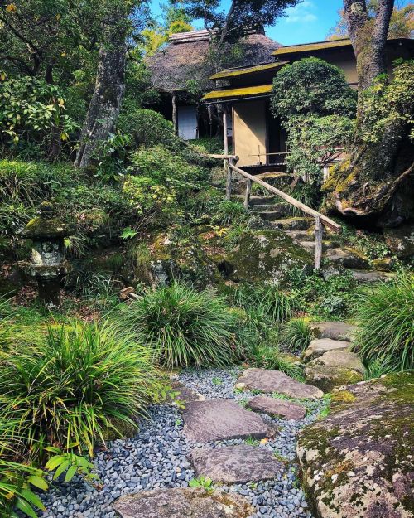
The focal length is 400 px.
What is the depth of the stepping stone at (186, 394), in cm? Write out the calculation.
Endpoints: (171, 381), (204, 400)
Actual size: about 32.4 cm
Size in the image = sqrt((204 - 171)^2 + (400 - 381)^2) = 38 px
Distance from the camera = focal length * actual size / size in the image = 400 * 32.4 / 38 = 341.1 cm
